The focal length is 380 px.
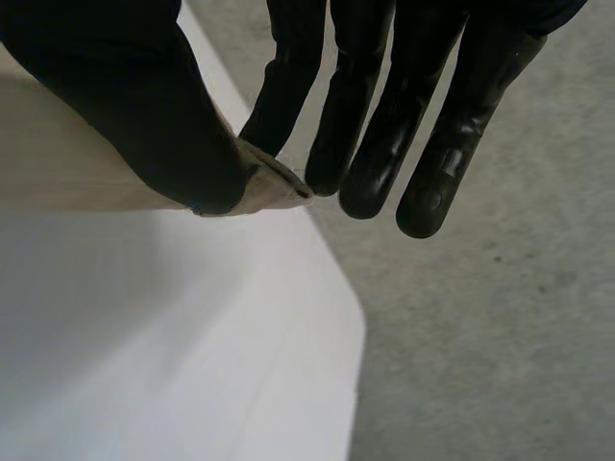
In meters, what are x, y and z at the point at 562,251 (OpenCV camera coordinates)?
(0.347, 0.032, 0.504)

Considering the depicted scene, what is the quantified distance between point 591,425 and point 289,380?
20.67 inches

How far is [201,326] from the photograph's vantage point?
27.3 centimetres

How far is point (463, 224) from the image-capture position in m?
0.526

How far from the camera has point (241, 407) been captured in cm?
27.4

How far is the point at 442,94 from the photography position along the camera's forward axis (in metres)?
0.481

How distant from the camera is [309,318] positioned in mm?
432

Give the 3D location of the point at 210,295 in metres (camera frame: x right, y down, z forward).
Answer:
(-0.073, 0.053, 0.297)

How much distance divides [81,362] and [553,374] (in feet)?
2.056

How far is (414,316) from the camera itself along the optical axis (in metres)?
0.587

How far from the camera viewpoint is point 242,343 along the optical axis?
30.7 centimetres

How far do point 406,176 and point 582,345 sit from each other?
1.146 ft

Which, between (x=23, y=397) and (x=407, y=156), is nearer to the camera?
(x=23, y=397)

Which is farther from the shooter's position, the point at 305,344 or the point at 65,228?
the point at 305,344

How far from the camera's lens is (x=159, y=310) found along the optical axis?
0.244m

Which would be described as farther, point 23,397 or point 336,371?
point 336,371

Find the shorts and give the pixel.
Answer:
(274, 185)

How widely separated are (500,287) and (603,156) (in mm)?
210
